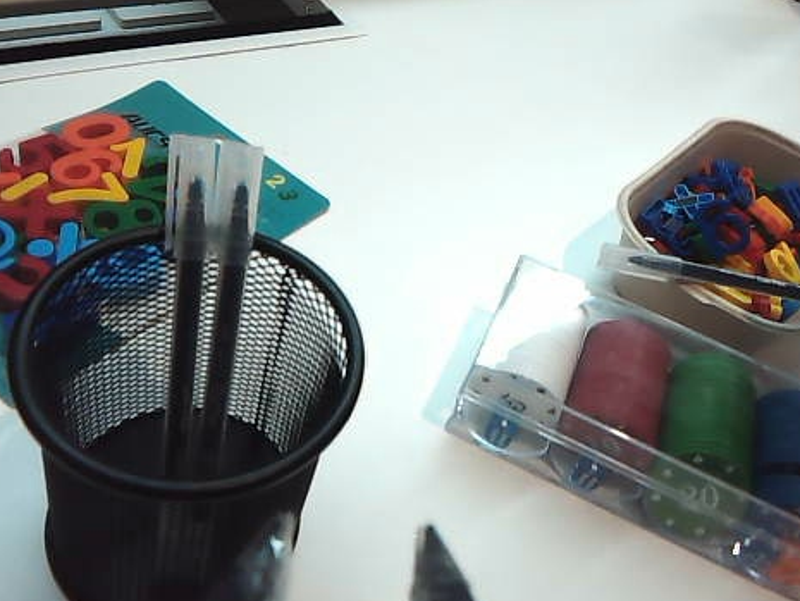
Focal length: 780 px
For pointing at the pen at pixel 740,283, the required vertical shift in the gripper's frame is down.
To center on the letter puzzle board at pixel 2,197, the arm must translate left.
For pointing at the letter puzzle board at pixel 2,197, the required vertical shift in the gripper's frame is down.
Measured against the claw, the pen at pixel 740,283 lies right.
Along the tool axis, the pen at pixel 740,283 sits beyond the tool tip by 10 in.
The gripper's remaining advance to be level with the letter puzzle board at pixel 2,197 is 9 in.
